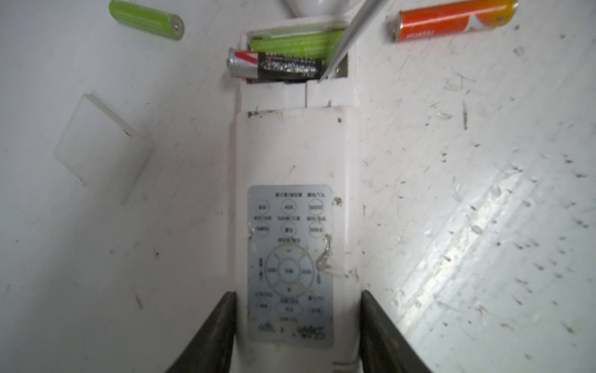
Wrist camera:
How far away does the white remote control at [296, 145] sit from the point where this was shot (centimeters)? 8.5 centimetres
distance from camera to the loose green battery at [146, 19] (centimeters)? 11.1 centimetres
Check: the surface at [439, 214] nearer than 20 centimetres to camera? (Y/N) Y
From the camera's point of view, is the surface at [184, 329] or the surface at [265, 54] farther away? The surface at [184, 329]
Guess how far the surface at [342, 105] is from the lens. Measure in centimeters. 8.4 centimetres
